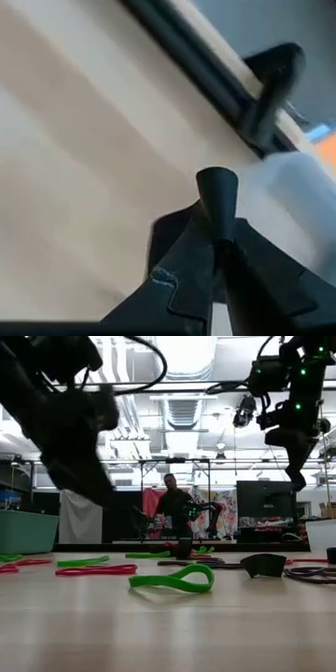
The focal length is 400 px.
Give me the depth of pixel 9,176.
24.3 centimeters
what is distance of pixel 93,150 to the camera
26.0 centimeters
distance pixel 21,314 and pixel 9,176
8.3 centimeters
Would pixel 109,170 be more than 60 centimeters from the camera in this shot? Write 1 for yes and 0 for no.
0
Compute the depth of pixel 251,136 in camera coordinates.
27.5 centimeters
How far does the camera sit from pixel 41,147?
24.9 centimeters
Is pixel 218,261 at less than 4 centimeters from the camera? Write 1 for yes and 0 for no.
0
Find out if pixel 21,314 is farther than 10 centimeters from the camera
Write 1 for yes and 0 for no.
1
